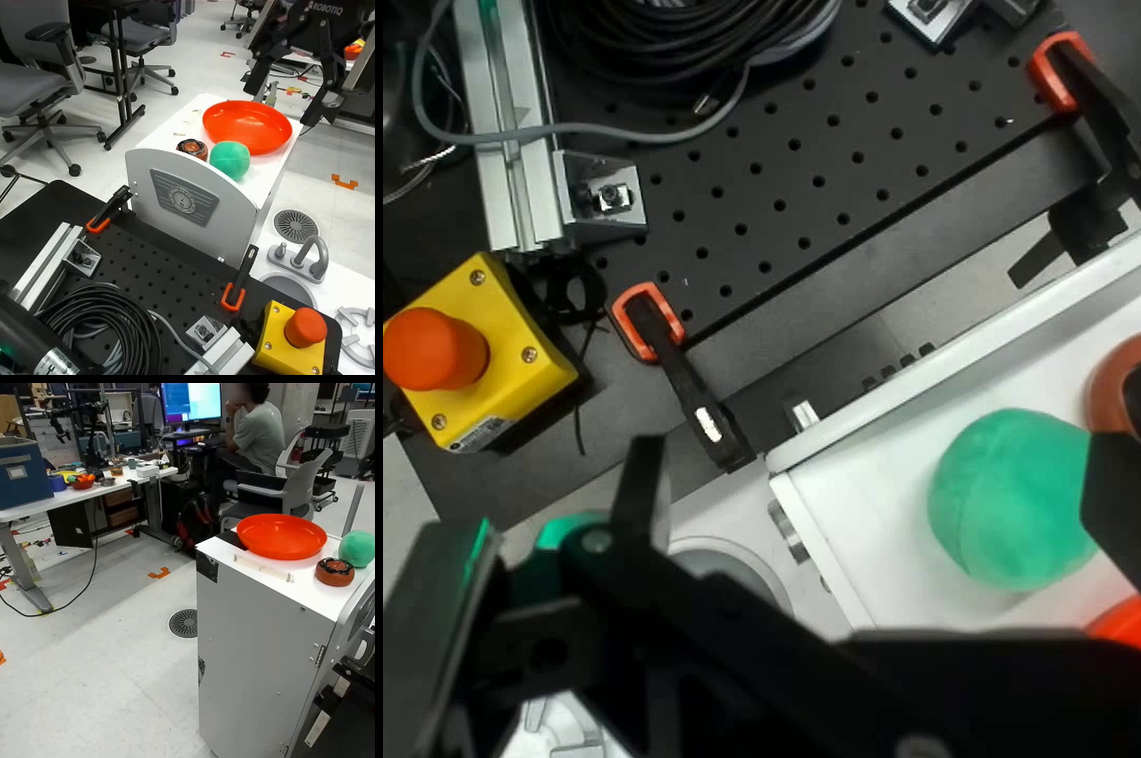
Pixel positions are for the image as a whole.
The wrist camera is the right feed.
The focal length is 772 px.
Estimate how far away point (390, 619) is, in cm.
9.6
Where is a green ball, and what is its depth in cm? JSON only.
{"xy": [1004, 500], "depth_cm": 25.8}
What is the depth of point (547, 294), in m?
0.444
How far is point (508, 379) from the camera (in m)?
0.383
